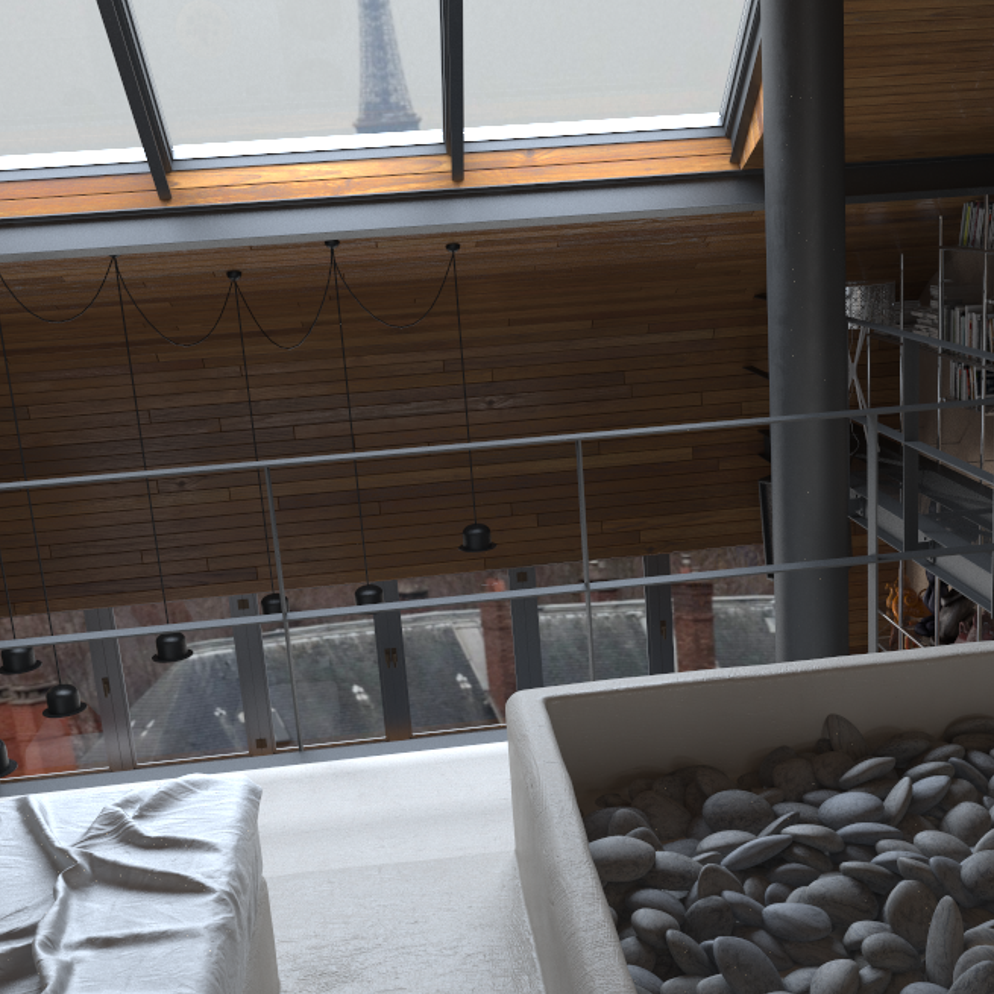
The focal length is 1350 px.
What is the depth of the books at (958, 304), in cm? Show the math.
Endpoints: (929, 304), (981, 304)
Real span ≈ 29.3 cm
Span in pixels = 981 - 929 = 52 px
Distance from the camera = focal length * real span / span in pixels = 1350 * 29.3 / 52 = 760.7 cm
